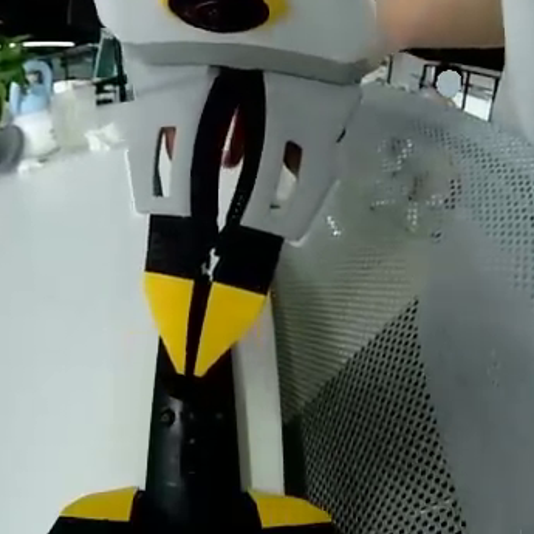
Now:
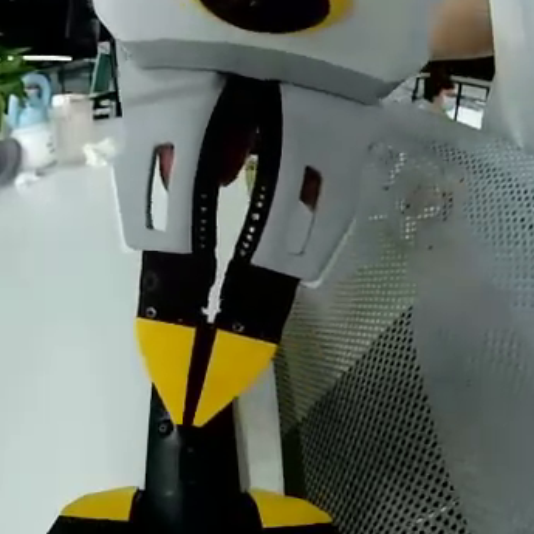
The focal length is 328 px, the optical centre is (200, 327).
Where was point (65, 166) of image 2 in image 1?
[68, 152]
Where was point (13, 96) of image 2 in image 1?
[14, 84]
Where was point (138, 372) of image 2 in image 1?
[141, 363]
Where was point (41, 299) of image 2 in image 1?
[44, 289]
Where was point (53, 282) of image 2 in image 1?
[56, 271]
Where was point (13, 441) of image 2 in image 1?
[17, 433]
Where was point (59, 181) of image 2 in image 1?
[62, 168]
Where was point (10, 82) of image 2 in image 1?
[10, 70]
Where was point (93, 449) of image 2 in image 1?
[97, 441]
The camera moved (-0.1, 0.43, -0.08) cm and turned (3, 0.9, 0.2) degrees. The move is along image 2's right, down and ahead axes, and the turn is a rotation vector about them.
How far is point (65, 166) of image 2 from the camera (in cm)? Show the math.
Same point in image 1: (68, 152)
Lens distortion: too large to triangulate
Depth ≈ 50.8 cm
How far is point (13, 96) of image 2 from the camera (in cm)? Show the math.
Same point in image 1: (14, 84)
Lens distortion: too large to triangulate
Depth ≈ 40.3 cm
